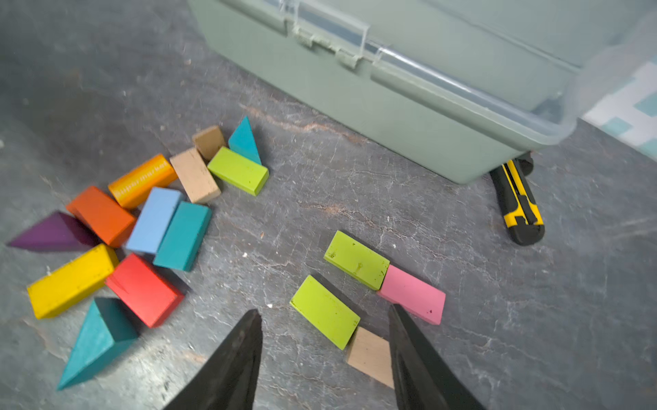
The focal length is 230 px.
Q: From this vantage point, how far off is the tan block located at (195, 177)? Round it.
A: 10 in
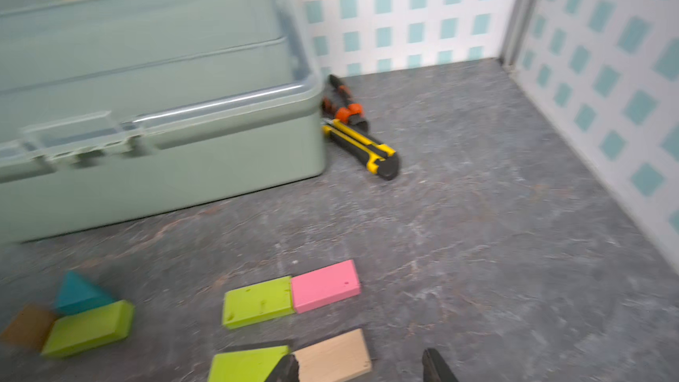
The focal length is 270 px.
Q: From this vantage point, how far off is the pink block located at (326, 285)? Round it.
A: 9 in
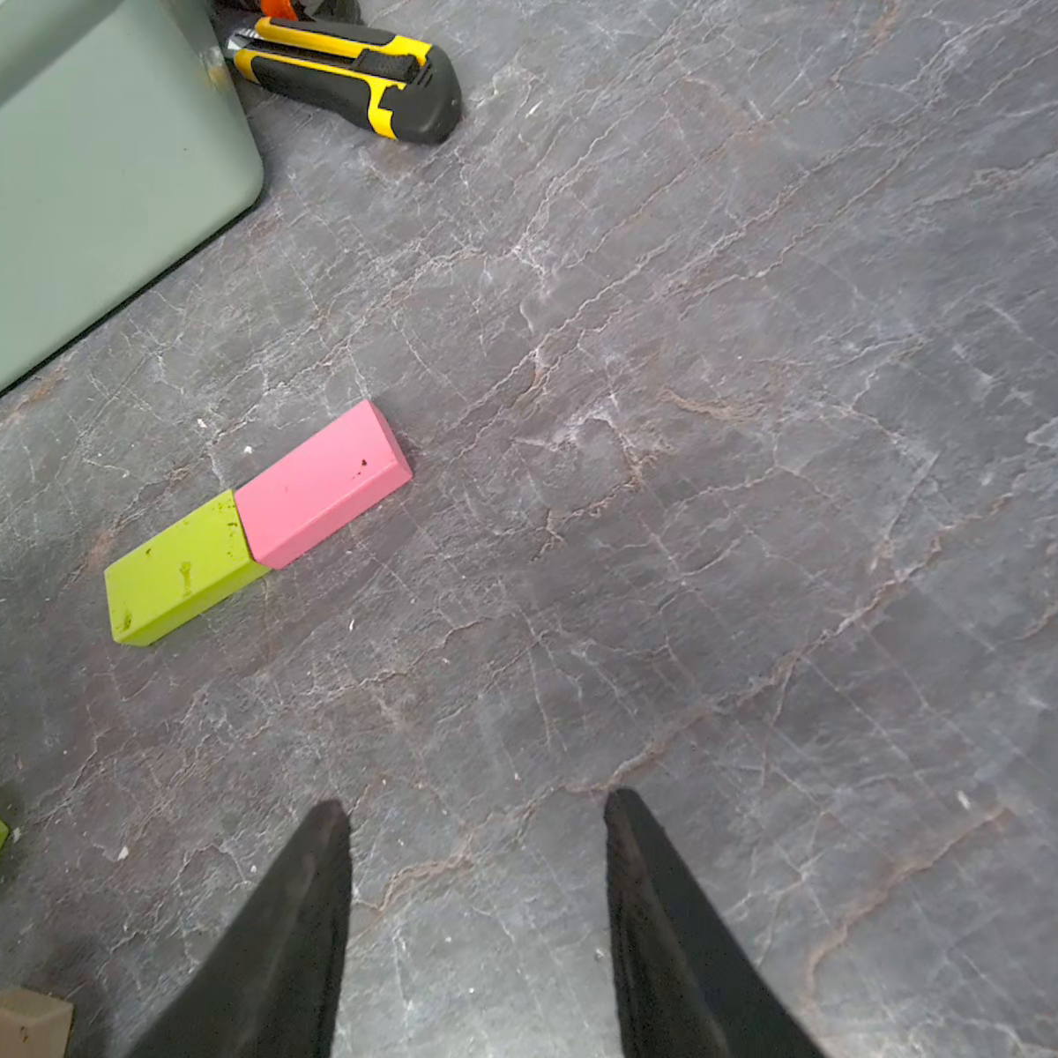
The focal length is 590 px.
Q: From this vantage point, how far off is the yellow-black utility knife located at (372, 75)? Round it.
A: 10 in
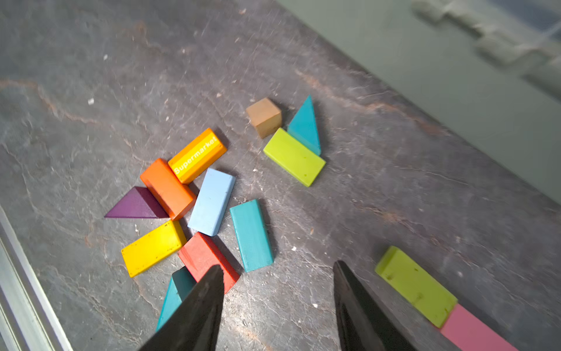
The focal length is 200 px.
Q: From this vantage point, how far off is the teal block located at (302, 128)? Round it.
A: 8 in
